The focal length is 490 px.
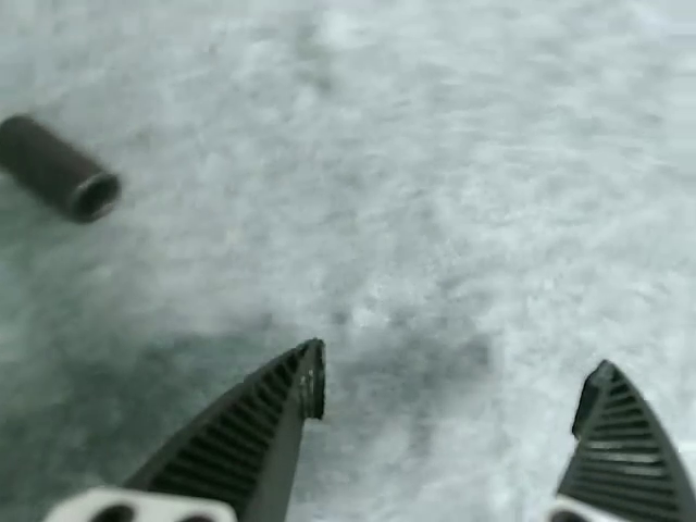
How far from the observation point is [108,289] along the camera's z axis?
0.14m

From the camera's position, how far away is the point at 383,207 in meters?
0.15

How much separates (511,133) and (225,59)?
9.2 centimetres

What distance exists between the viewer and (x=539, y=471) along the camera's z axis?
0.13m

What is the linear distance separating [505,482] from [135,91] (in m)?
0.15

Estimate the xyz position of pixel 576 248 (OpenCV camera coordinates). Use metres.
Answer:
(0.063, -0.004, 0.145)

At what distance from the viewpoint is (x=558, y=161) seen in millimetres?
150

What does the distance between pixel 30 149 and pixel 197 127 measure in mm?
45

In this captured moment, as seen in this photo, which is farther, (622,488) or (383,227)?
(383,227)

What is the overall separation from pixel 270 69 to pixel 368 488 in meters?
0.13

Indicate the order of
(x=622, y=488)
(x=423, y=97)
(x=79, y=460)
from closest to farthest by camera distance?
(x=622, y=488)
(x=79, y=460)
(x=423, y=97)

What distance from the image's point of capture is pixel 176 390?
13.3 cm

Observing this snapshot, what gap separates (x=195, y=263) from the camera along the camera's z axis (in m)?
0.14

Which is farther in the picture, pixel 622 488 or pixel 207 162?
pixel 207 162

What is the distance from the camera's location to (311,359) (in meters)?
0.11

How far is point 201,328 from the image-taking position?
13.7cm

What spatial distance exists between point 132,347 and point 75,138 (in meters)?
0.07

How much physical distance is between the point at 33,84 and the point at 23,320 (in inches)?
2.86

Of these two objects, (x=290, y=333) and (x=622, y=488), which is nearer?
(x=622, y=488)

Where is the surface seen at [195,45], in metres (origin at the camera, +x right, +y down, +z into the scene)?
(-0.053, -0.068, 0.155)

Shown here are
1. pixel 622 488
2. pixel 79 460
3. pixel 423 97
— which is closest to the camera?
pixel 622 488

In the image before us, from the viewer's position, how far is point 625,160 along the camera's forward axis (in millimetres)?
151

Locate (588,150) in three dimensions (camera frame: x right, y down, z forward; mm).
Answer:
(70, -34, 152)
